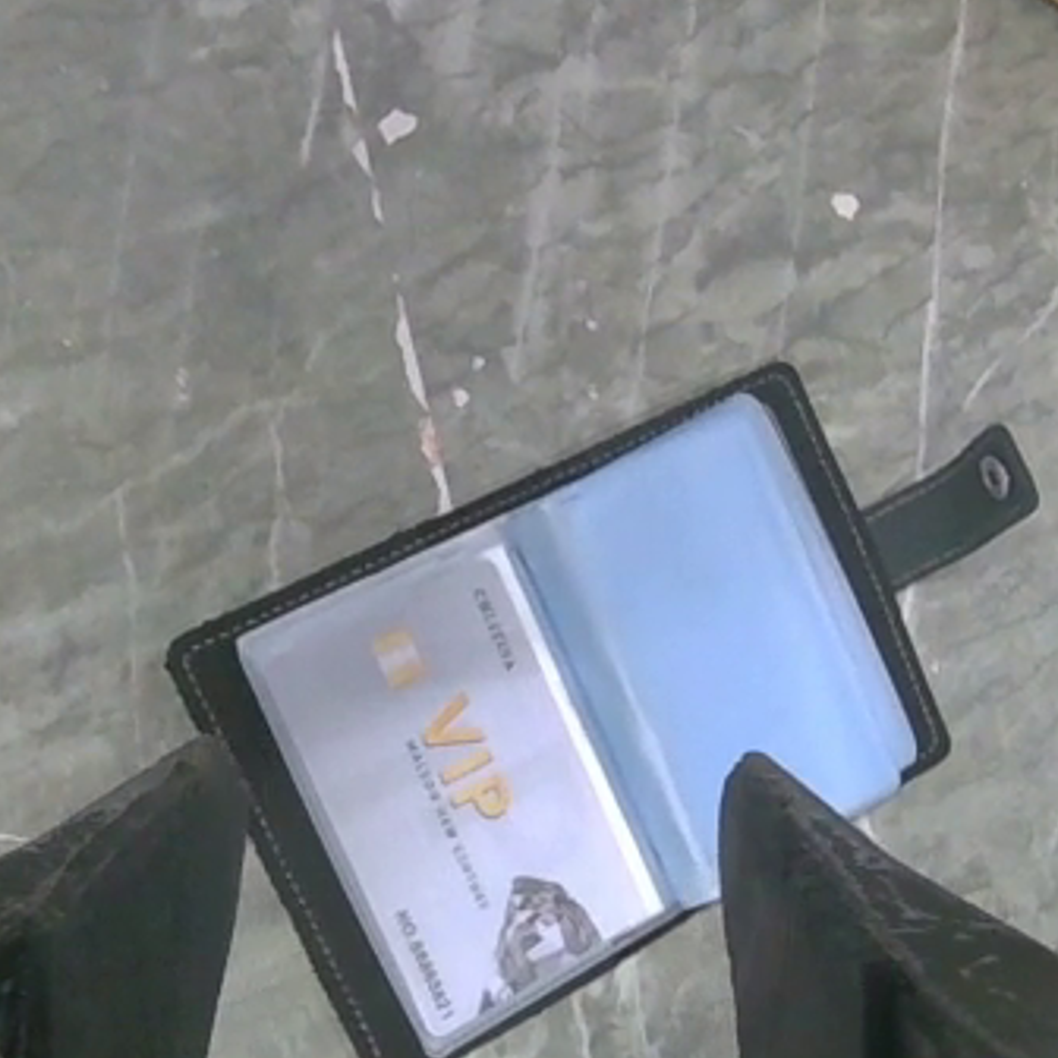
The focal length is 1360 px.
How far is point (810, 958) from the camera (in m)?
0.099
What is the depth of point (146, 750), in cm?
27.0
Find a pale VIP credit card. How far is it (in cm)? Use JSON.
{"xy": [404, 672], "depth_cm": 28.0}
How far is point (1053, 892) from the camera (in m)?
0.343
